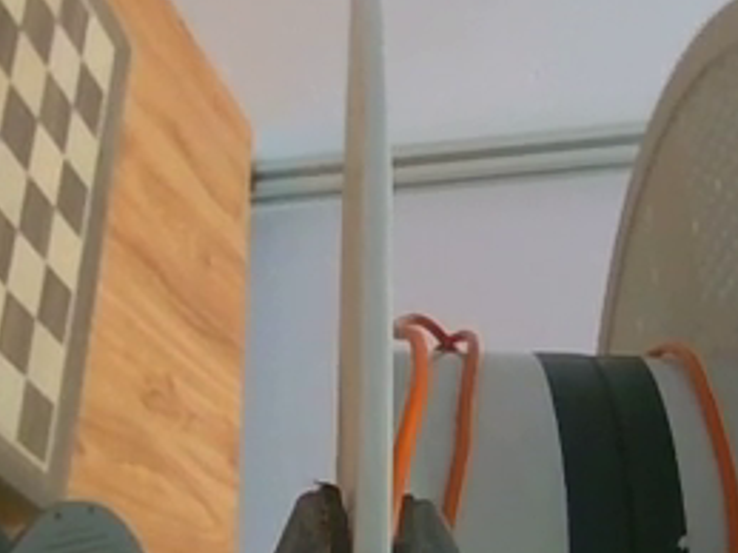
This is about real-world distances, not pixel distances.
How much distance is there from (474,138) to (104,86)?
428 millimetres

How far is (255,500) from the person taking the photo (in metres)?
0.975

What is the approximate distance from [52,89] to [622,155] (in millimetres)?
540

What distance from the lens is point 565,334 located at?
3.254 feet

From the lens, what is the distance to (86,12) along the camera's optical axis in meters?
0.666

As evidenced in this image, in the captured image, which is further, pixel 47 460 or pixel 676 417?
pixel 47 460

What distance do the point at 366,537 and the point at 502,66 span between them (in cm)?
85.4

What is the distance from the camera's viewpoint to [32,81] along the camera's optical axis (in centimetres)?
59.7

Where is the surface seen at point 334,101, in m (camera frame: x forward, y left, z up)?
(0.992, 0.027, 0.137)

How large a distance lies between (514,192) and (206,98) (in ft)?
0.905

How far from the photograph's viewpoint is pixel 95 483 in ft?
2.223

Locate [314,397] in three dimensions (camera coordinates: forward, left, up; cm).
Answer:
(100.7, 4.4, -10.0)

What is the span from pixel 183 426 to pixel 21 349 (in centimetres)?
27.0

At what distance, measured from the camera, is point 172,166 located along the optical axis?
83.9 cm

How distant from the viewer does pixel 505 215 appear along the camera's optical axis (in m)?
1.038

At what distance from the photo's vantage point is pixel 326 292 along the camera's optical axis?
1.042 meters

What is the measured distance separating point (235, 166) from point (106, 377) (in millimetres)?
303

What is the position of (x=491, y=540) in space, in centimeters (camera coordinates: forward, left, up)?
(17.0, -1.7, -3.7)

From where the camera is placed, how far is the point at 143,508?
740mm
